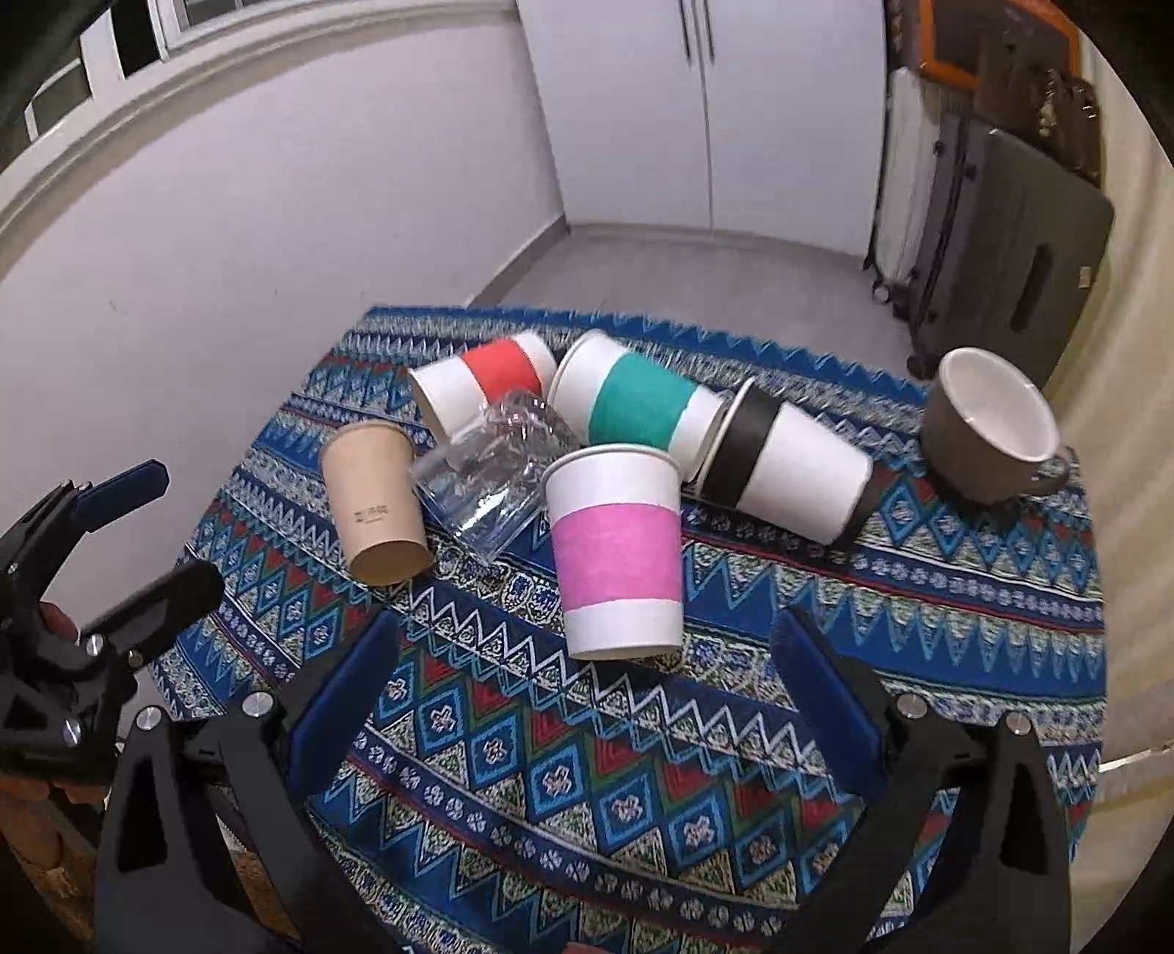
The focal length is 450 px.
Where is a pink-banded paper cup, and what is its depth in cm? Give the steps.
Location: (613, 498)
Endpoints: (555, 560), (681, 542)
Apparent size = sqrt((681 - 555)**2 + (560 - 542)**2) = 127 px
True size ~ 6.0 cm
Depth = focal length * true size / apparent size = 450 * 6.0 / 127 = 21.3 cm
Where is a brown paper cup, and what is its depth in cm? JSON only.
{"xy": [376, 514], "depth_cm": 23.5}
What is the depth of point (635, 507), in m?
0.201
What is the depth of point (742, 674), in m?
0.204
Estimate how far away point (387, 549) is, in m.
0.235
